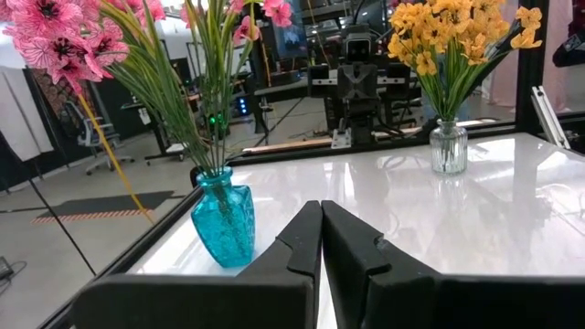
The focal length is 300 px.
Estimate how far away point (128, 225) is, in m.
2.479
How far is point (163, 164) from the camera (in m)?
3.903
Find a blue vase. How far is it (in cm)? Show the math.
Position in the image: (222, 215)
Opposite edges: (193, 220), (253, 214)
Apparent size = √((253 − 193)² + (220 − 214)²) = 60 px
True size ≈ 7.8 cm
Depth = focal length × true size / apparent size = 300 × 7.8 / 60 = 39.0 cm
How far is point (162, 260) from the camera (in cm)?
43.9
